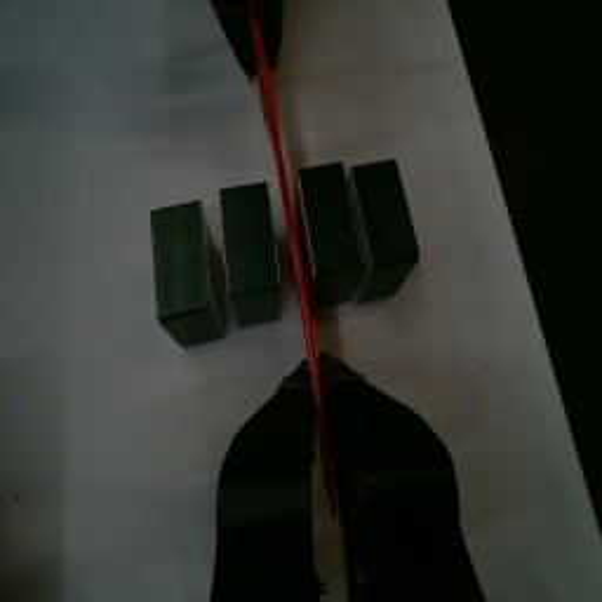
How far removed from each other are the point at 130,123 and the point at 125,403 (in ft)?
0.321

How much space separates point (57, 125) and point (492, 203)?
0.665 ft

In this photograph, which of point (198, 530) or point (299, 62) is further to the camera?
point (299, 62)

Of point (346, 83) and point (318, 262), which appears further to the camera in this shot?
point (346, 83)

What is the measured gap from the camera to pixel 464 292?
0.151 metres

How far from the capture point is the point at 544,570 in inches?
4.96

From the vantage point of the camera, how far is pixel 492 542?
5.07 inches

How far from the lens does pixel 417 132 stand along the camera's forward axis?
170 millimetres

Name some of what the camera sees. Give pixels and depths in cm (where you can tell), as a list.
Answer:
- white cutting board (118, 142): 16.7 cm
- red toy knife (288, 212)
- sushi roll (194, 273): 11.8 cm

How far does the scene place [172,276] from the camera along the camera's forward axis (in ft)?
0.385

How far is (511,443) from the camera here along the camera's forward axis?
0.450ft

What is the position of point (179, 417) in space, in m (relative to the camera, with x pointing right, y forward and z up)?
(-0.047, 0.138, -0.033)

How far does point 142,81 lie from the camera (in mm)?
175

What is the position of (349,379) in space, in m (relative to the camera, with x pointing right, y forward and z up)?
(0.014, 0.109, -0.017)

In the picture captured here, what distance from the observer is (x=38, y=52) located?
0.587 feet

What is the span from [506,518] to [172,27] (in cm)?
22.3

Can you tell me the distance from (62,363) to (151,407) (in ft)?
0.129

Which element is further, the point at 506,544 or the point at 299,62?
the point at 299,62
